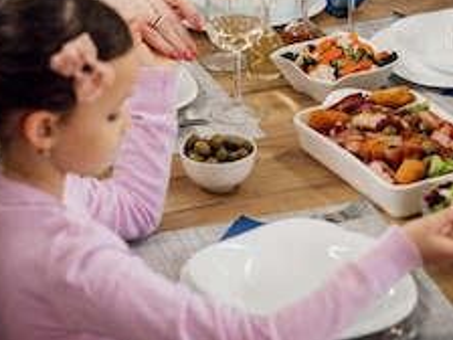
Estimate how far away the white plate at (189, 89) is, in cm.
245.7
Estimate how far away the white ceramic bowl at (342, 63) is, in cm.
246.7
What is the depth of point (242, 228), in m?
2.041
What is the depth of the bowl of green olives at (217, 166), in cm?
215.0
